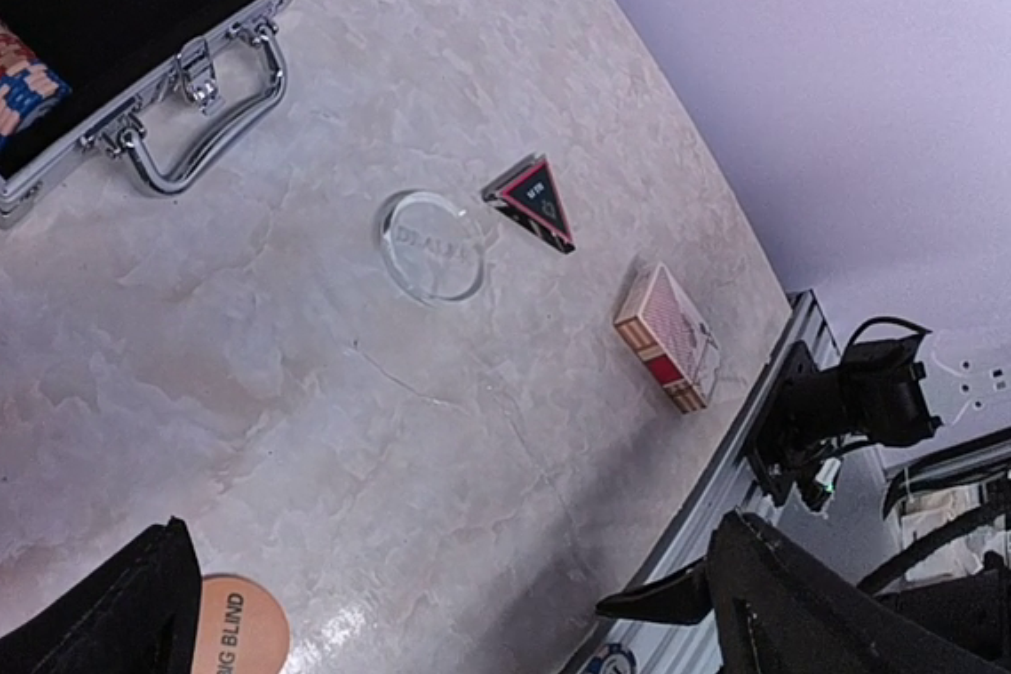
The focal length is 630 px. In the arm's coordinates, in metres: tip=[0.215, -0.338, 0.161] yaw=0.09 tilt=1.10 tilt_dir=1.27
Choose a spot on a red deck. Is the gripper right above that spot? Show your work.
Red deck: at (665, 335)
Going straight down, the gripper lands at: (205, 557)
Error right in the image ≈ 0.273 m
Error up in the image ≈ 0.140 m
Image right, in the arm's axes = (cos(yaw), sin(yaw)) = (cos(0.09), sin(0.09)) = (0.996, 0.090)
Image up, in the arm's axes = (-sin(yaw), cos(yaw)) = (-0.090, 0.996)
Move = error right · image right + error up · image up = 0.273 · (0.996, 0.090) + 0.140 · (-0.090, 0.996) = (0.259, 0.164) m
Target = tip + move = (0.215, -0.338) + (0.259, 0.164) = (0.474, -0.174) m
Length of the move = √(0.259² + 0.164²) = 0.307 m
Lined up (within 0.02 m)? 0.307 ≥ 0.02, so no
